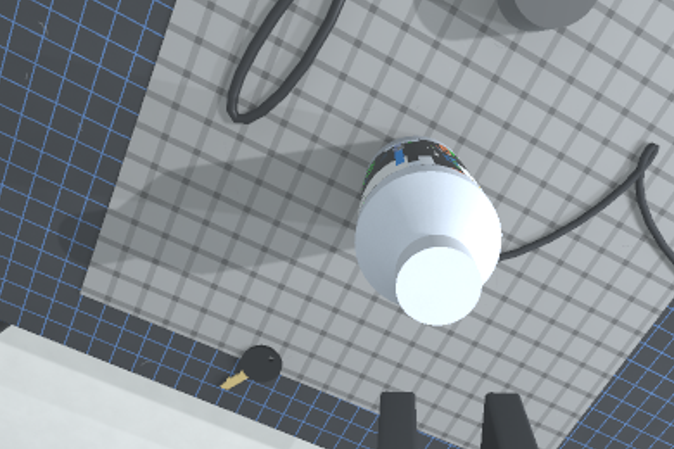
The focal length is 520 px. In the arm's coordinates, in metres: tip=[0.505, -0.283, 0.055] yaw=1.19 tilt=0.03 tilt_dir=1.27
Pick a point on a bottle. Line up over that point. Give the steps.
Bottle: pixel (427, 225)
Spot straight below the gripper: (419, 267)
Error right in the picture ~ 0.004 m
Error up in the picture ~ 0.008 m
Picture right, in the arm's axes = (cos(yaw), sin(yaw)) = (cos(1.19), sin(1.19)) = (0.372, 0.928)
Picture up, in the arm's axes = (-sin(yaw), cos(yaw)) = (-0.928, 0.372)
Move = error right * picture right + error up * picture up = 0.004 * (0.372, 0.928) + 0.008 * (-0.928, 0.372) = (-0.006, 0.007) m
Goal = tip + move = (0.505, -0.283) + (-0.006, 0.007) = (0.499, -0.276) m
Distance to move = sqrt((-0.006)**2 + 0.007**2) = 0.009 m
Lined up before moving (within 0.02 m)? 0.009 < 0.02, so yes
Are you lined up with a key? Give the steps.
Key: pixel (256, 366)
Spot straight below the gripper: (419, 267)
Error right in the picture ~ -0.099 m
Error up in the picture ~ -0.132 m
Picture right, in the arm's axes = (cos(yaw), sin(yaw)) = (cos(1.19), sin(1.19)) = (0.372, 0.928)
Picture up, in the arm's axes = (-sin(yaw), cos(yaw)) = (-0.928, 0.372)
Move = error right * picture right + error up * picture up = -0.099 * (0.372, 0.928) + (-0.132) * (-0.928, 0.372) = (0.086, -0.141) m
Goal = tip + move = (0.505, -0.283) + (0.086, -0.141) = (0.591, -0.424) m
Distance to move = sqrt(0.086**2 + (-0.141)**2) = 0.165 m
Lined up (within 0.02 m)? 0.165 >= 0.02, so no
